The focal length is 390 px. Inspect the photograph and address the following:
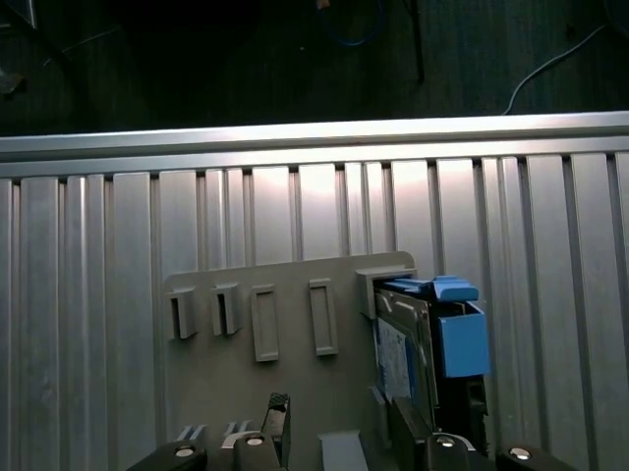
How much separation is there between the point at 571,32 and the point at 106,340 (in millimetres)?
1526

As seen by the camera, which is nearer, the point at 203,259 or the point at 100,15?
the point at 203,259

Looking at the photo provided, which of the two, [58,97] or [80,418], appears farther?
[58,97]

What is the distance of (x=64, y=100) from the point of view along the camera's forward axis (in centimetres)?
119.9

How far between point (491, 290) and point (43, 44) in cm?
137.8

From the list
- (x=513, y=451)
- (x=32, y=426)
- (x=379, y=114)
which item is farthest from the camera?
(x=379, y=114)

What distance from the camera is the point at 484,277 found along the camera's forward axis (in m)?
0.33

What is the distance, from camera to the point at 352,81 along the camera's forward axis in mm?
1202

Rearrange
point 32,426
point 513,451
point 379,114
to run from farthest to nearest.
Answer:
point 379,114
point 32,426
point 513,451

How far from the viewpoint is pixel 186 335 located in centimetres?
29.4

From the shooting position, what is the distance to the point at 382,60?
3.962 feet

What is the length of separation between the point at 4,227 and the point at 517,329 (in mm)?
444

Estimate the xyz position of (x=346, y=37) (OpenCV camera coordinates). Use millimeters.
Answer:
(99, -639, 1215)

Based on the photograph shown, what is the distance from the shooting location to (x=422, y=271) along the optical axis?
1.080 feet

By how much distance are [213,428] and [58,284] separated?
177 mm

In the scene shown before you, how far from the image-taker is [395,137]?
0.34 m

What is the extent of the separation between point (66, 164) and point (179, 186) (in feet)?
0.33

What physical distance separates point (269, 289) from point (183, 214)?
0.10 m

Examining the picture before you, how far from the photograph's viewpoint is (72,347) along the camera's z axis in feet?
1.05

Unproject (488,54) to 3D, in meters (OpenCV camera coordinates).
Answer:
(0.546, -0.585, 1.209)

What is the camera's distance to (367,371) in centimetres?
31.6

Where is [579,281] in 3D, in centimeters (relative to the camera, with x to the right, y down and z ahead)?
(22.7, 3.5, 33.1)

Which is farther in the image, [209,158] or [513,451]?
[209,158]
